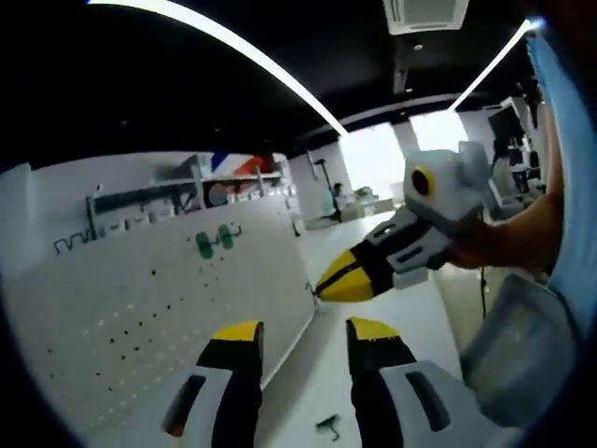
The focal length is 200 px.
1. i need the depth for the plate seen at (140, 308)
Roughly 17.3 cm
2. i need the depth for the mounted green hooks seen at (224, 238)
Roughly 33.5 cm
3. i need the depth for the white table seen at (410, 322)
Roughly 38.2 cm
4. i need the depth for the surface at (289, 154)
Roughly 526.7 cm
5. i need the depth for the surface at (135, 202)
Roughly 192.1 cm
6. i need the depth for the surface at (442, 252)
Roughly 13.7 cm
